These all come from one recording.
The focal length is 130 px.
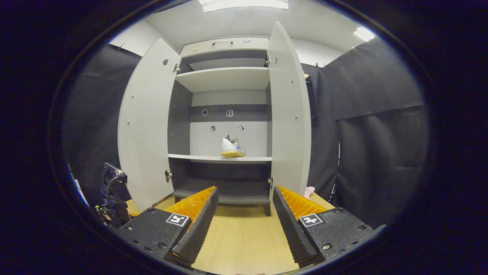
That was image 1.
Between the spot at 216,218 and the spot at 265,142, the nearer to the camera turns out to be the spot at 216,218.
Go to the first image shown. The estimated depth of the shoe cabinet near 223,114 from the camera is 740 mm.
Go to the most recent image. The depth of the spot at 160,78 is 361 mm.
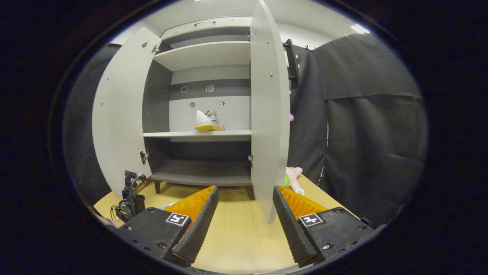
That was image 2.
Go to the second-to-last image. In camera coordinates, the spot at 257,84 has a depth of 651 mm.
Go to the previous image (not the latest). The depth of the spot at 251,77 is 561 mm.
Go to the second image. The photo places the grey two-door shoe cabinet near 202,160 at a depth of 632 mm.
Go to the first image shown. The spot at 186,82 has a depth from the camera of 549 mm.
